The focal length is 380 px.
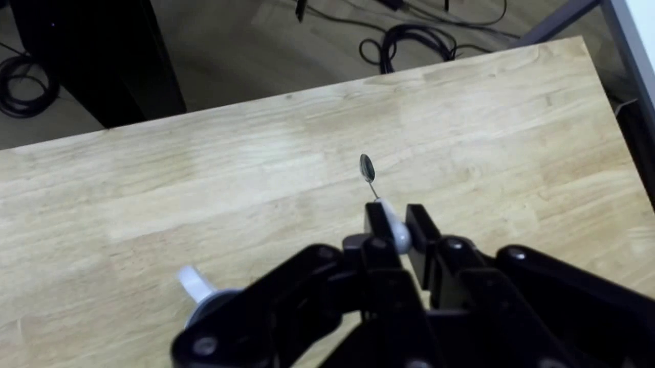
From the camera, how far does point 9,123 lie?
1058 mm

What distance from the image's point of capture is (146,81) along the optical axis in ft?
2.411

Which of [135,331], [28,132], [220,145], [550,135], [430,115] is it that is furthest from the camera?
[28,132]

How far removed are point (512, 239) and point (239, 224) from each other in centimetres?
40.2

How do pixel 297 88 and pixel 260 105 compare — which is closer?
pixel 260 105

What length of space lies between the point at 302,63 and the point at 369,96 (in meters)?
0.806

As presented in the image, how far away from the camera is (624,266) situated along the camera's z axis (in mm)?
606

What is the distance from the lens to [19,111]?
105.7cm

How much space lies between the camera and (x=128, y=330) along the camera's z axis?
424 mm

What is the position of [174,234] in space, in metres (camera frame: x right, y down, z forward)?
(-0.188, 0.059, 0.456)

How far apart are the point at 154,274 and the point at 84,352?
4.10 inches

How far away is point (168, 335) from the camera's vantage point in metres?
0.433

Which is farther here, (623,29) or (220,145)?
(623,29)

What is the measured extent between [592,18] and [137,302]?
80.46 inches

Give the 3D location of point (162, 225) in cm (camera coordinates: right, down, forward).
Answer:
(-20.2, 4.8, 45.5)

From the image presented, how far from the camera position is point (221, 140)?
492mm

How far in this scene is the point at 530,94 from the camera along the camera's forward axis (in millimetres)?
628
